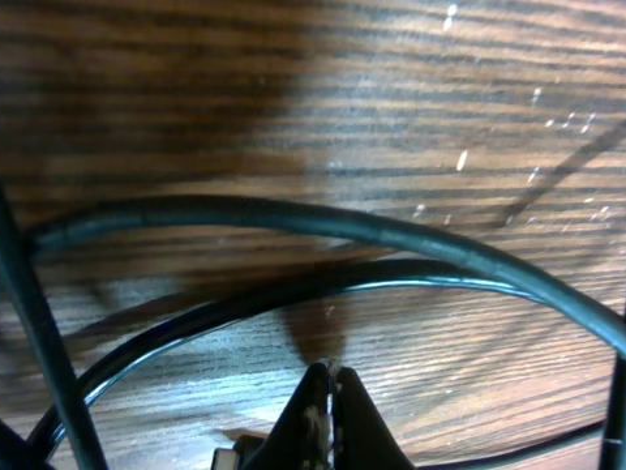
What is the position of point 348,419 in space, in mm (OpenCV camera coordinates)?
(6, 29, 67)

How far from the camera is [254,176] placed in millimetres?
63

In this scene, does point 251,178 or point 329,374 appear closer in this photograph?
point 251,178

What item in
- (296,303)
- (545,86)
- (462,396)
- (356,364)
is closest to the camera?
(545,86)

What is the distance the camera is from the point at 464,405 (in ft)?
0.431

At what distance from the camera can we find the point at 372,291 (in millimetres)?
85

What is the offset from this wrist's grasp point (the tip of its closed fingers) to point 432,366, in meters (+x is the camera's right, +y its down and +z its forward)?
(0.027, 0.001, 0.015)

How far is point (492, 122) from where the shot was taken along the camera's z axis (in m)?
0.064

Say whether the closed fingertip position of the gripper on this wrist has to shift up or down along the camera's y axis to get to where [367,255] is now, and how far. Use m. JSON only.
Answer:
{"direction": "up", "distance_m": 0.030}

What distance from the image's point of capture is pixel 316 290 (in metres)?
0.077

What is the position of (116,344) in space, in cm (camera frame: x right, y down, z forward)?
(-3.6, 2.0, 8.0)

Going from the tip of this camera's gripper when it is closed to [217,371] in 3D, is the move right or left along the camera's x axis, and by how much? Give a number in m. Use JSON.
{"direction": "left", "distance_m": 0.025}

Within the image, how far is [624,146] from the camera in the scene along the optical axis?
7.3 centimetres

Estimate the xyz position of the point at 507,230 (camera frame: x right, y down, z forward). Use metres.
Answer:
(0.038, -0.001, 0.081)

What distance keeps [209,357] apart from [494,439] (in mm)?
126

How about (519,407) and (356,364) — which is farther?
(519,407)

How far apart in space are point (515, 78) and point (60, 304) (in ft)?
0.261

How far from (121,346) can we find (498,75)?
0.255ft

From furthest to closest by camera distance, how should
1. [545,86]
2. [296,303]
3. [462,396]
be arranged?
[462,396], [296,303], [545,86]

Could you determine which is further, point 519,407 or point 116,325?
point 519,407

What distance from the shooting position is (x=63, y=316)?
0.240 ft

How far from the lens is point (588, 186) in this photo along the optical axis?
0.077 m

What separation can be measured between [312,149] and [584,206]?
5.8cm

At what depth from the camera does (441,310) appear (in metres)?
0.094

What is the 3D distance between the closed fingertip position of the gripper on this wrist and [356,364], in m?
0.010
